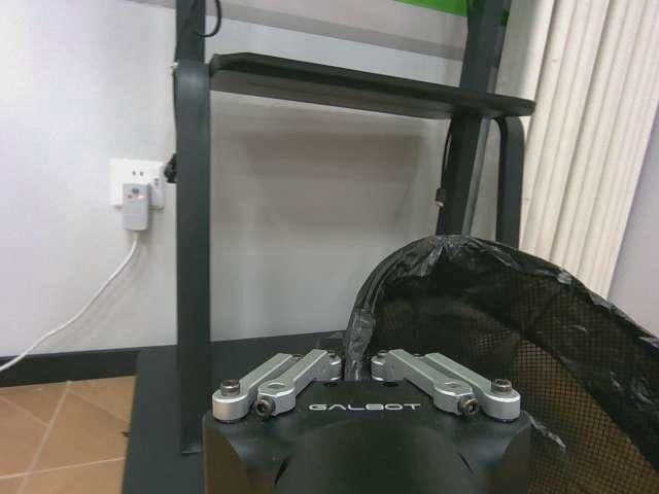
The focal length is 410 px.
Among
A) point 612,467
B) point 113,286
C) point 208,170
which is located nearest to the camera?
point 612,467

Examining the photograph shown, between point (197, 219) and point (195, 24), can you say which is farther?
point (195, 24)

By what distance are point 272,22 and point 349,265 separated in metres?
0.51

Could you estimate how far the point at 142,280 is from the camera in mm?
786

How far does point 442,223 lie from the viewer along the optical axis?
0.84m

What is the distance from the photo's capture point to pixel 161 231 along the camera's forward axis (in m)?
0.77

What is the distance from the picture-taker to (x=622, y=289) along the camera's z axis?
0.99 meters

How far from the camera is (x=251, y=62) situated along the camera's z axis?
1.468ft

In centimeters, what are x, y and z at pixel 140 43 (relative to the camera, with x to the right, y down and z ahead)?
(-32.2, -35.3, 67.7)

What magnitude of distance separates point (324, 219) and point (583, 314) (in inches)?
25.04

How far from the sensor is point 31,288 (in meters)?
0.73

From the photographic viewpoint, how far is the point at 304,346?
33.05 inches

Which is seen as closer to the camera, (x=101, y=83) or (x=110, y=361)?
(x=101, y=83)

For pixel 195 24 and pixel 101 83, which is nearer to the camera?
pixel 195 24

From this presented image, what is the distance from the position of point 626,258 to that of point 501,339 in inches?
35.94

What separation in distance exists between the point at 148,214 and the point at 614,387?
72.9 centimetres

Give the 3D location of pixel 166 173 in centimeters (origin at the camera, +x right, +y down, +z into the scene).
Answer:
(-24.8, -11.9, 60.6)

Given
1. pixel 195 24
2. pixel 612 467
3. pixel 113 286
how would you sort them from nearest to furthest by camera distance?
1. pixel 612 467
2. pixel 195 24
3. pixel 113 286

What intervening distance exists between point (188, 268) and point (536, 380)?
402 millimetres

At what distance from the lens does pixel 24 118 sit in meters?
0.66

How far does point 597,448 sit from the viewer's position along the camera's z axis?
261 millimetres

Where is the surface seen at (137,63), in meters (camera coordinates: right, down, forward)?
(-0.330, -0.323, 0.683)

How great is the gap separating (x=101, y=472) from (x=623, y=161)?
45.64 inches
